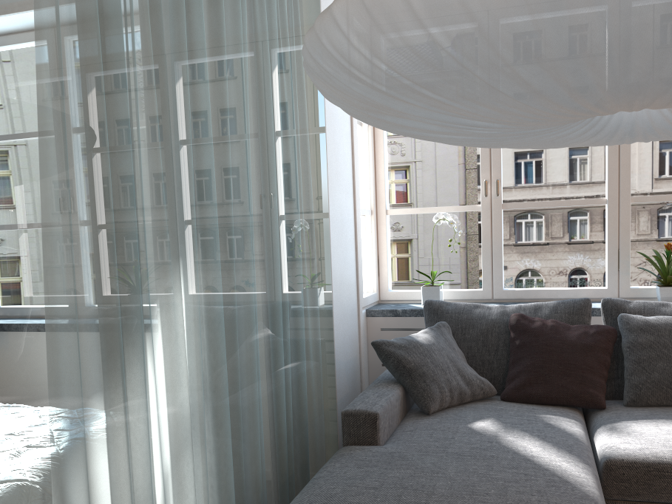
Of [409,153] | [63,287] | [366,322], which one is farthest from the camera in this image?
[409,153]

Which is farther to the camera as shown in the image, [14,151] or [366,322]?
[366,322]

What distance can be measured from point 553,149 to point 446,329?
57310 mm

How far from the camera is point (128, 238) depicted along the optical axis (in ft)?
5.23

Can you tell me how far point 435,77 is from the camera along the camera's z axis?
1.17m

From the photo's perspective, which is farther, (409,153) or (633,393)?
(409,153)

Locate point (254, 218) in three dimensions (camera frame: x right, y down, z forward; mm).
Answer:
(-285, -117, 2314)

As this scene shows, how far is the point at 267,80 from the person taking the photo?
2479 mm

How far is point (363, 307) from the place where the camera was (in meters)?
3.73

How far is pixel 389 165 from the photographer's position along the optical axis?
62.9 m

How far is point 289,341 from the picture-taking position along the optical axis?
8.49 ft

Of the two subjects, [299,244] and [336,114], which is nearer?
[299,244]

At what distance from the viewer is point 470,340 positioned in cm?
321

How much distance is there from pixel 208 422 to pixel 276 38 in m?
1.48

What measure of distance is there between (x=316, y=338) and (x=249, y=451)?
0.79m

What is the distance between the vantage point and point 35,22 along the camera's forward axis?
1338 millimetres

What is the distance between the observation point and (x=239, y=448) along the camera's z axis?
212 centimetres

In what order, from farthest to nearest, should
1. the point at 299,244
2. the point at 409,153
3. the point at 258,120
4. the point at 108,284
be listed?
1. the point at 409,153
2. the point at 299,244
3. the point at 258,120
4. the point at 108,284

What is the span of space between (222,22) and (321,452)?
184 cm

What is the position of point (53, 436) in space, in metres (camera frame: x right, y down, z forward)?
(-0.58, 0.38, 1.31)

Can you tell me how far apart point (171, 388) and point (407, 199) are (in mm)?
61132

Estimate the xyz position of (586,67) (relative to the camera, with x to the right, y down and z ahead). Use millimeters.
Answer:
(398, -291, 1062)

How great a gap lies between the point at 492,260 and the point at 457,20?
2.97 m
